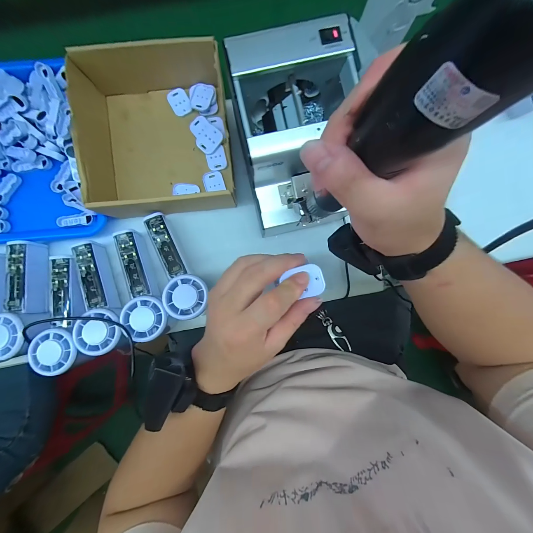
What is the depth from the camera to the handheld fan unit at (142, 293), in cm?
31.9
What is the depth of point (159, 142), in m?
0.29
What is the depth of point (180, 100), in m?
0.35
